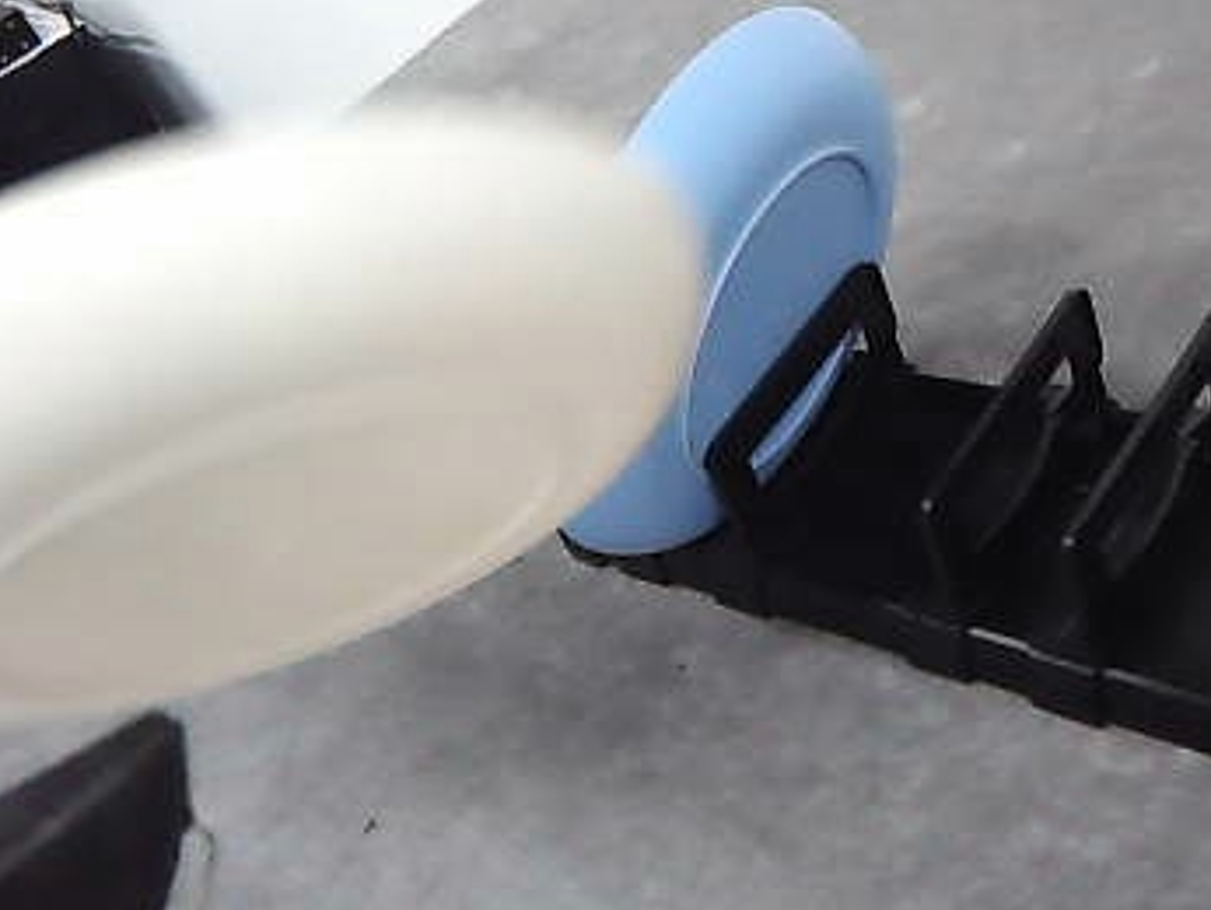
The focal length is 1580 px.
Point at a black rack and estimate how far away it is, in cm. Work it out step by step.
Pixel: (1167, 568)
Edge pixels: (1026, 698), (1077, 292)
Size in the image = sqrt((1077 - 1026)**2 + (698 - 292)**2) = 409 px
Real size ~ 13.1 cm
Depth = focal length * real size / size in the image = 1580 * 13.1 / 409 = 50.6 cm
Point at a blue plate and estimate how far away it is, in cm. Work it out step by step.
Pixel: (771, 138)
Edge pixels: (705, 528), (786, 9)
Size in the image = sqrt((786 - 705)**2 + (528 - 9)**2) = 525 px
Real size ~ 17.5 cm
Depth = focal length * real size / size in the image = 1580 * 17.5 / 525 = 52.7 cm
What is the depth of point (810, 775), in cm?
50.2
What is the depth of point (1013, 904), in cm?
44.5
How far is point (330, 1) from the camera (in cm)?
144.5
